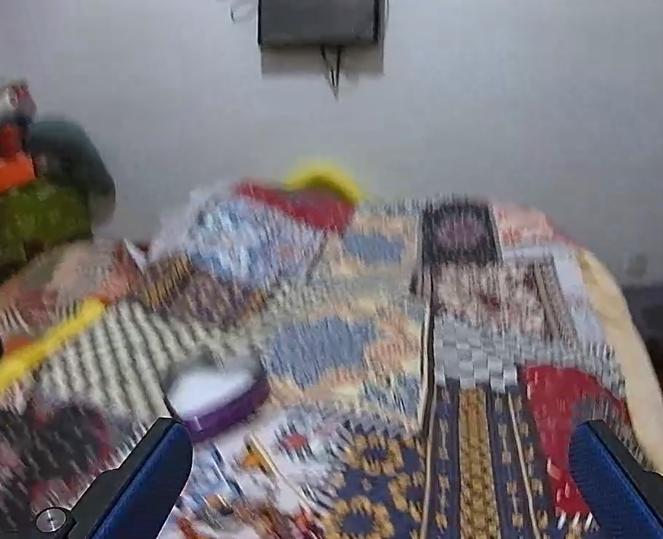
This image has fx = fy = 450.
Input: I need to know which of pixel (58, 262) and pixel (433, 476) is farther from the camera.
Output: Pixel (58, 262).
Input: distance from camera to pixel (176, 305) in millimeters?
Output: 606 millimetres.
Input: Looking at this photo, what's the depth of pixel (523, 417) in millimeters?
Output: 343 millimetres.
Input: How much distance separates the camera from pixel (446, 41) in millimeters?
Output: 1294 millimetres.
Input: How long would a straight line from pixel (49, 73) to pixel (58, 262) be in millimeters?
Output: 1057 millimetres.
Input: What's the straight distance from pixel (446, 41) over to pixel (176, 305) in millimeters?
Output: 1197 millimetres.
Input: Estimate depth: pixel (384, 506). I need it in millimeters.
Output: 249 millimetres.
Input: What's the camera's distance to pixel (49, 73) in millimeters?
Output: 1550 millimetres.
